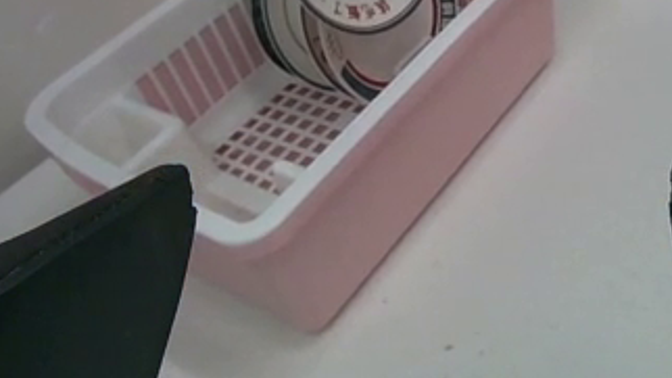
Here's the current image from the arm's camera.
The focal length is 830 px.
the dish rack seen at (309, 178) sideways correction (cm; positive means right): -9.2
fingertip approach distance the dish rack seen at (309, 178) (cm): 21.3
